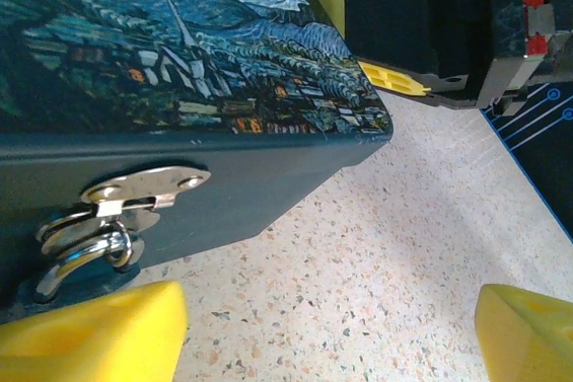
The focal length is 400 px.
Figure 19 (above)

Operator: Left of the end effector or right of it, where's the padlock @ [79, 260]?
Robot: Left.
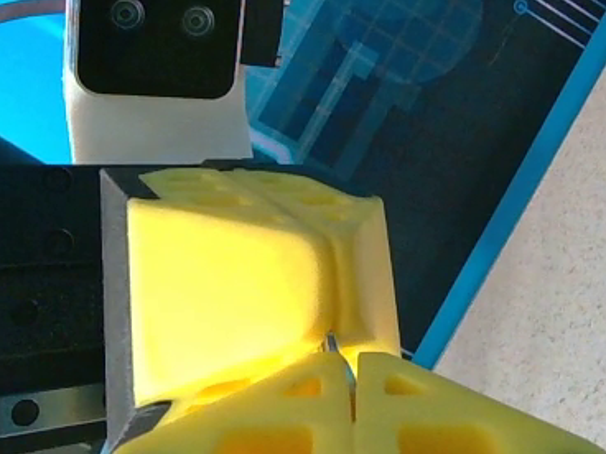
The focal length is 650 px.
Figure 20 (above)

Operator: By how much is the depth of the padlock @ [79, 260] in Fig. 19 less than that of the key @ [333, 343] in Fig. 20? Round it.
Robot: 2 cm.
